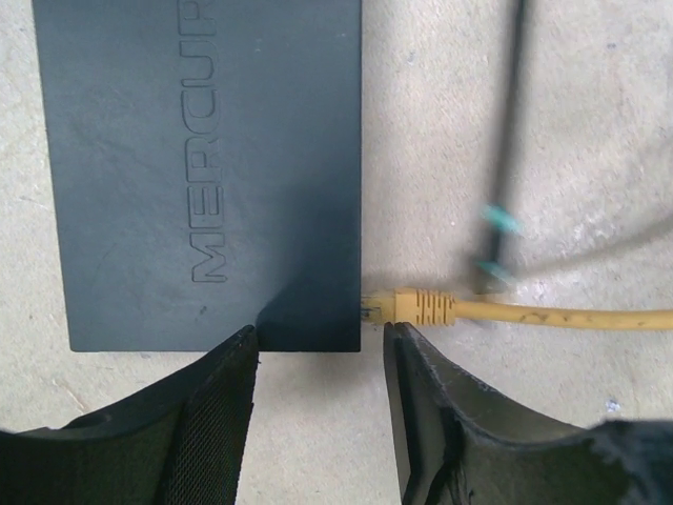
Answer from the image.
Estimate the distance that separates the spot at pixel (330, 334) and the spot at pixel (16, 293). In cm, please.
12.7 cm.
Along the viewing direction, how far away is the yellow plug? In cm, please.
15.6 cm.
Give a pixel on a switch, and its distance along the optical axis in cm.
(205, 168), 14.4 cm
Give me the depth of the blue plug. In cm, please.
No blue plug visible.
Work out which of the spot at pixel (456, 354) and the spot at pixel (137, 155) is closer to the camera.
The spot at pixel (137, 155).
